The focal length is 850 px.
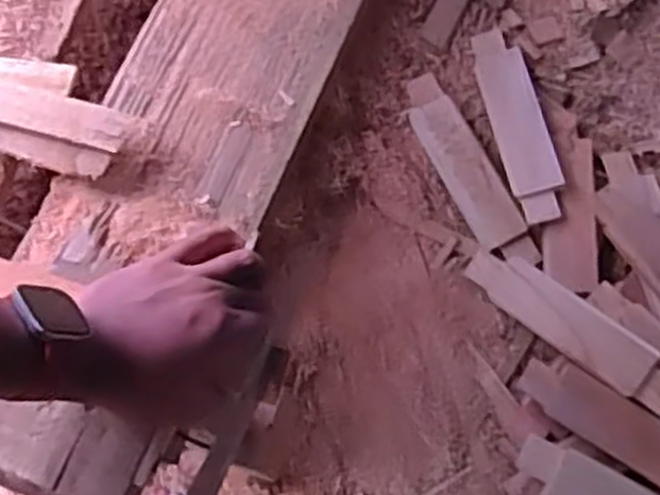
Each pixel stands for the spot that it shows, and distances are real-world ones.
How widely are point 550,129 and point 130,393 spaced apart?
97.7 centimetres

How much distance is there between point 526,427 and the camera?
1.23 metres

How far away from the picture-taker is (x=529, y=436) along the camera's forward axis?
1217mm

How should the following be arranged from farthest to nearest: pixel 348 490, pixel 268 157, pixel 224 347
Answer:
pixel 348 490 → pixel 268 157 → pixel 224 347

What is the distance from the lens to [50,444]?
56.8 centimetres

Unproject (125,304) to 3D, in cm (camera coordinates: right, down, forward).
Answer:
(-13.1, 3.6, 54.7)

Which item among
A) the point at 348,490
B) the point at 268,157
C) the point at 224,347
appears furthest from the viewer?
the point at 348,490

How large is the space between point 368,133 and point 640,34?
494mm

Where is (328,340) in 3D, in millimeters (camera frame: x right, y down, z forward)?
(-1, 134, 1223)

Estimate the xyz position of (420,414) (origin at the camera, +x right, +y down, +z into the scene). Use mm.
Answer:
(132, 245, 1244)

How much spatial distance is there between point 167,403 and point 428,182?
2.740 feet

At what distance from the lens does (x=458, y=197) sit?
129.4 cm

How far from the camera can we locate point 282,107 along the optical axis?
0.66m

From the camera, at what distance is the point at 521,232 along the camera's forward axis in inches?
50.36

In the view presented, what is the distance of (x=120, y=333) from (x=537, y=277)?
867mm

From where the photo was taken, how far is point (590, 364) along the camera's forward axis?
122.4 cm

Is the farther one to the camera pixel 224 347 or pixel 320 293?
pixel 320 293

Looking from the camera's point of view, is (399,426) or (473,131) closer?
(399,426)

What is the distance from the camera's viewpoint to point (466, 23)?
138.3cm

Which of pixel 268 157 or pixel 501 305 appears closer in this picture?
pixel 268 157

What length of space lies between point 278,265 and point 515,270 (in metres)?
0.37

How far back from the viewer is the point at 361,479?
122.1 centimetres

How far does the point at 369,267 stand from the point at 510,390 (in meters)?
0.28
